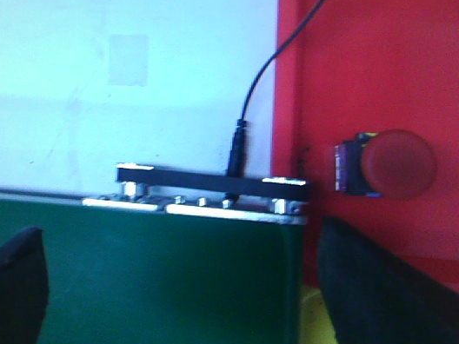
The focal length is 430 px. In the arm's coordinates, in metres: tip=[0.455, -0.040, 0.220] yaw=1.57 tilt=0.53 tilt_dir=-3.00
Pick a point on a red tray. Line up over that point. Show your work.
Red tray: pixel (373, 65)
Where the gripper would land: (207, 232)
Offset right in the picture ~ 0.122 m
Offset up in the picture ~ 0.114 m
Picture right, in the arm's axes = (cos(yaw), sin(yaw)) = (cos(1.57), sin(1.57)) = (0.001, 1.000)
Picture up, in the arm's axes = (-sin(yaw), cos(yaw)) = (-1.000, 0.001)
Move = offset right * picture right + offset up * picture up = 0.122 * (0.001, 1.000) + 0.114 * (-1.000, 0.001) = (-0.114, 0.122) m
Target = tip + move = (0.455, -0.040) + (-0.114, 0.122) = (0.341, 0.082) m
Distance to move = sqrt((-0.114)**2 + 0.122**2) = 0.167 m
Lined up already (within 0.02 m)? 0.167 >= 0.02, so no
